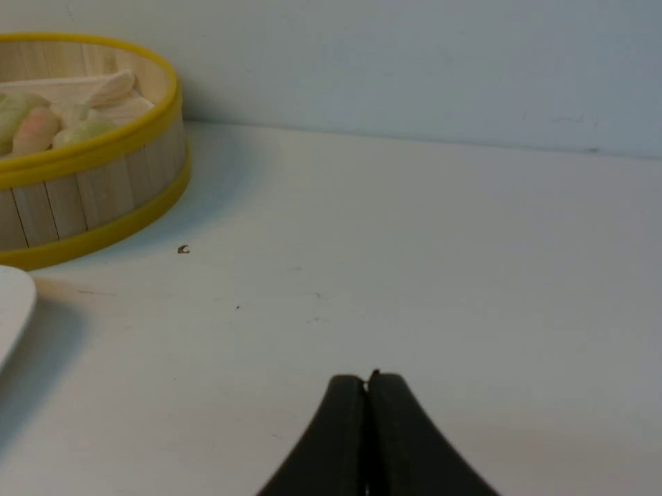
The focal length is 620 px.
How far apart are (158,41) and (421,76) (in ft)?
0.771

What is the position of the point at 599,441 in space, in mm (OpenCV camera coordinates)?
(128, 92, 294)

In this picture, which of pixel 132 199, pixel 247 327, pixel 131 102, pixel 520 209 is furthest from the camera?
pixel 131 102

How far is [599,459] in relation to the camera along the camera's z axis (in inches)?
11.26

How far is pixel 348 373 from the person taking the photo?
327 millimetres

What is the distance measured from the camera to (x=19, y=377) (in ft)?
1.053

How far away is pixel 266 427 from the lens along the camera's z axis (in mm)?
298

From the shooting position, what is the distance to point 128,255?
40.9 cm

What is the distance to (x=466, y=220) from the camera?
1.490 ft

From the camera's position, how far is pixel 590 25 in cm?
50.0

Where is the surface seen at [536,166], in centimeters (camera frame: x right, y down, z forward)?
(17.4, -6.9, 52.9)

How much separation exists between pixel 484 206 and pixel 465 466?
40.7 cm

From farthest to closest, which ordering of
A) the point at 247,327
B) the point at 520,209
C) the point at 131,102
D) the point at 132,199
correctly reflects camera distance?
the point at 131,102, the point at 520,209, the point at 132,199, the point at 247,327

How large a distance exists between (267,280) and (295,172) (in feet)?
0.475

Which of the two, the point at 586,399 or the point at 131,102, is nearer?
the point at 586,399

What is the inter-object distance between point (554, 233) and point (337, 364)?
206 millimetres

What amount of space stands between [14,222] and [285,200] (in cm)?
18.2

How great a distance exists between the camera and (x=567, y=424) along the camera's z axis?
302mm

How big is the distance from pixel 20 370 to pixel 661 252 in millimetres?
403

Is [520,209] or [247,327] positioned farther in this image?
[520,209]

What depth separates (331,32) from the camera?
537mm

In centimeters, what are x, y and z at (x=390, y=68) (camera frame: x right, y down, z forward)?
(5.2, -15.6, 54.7)
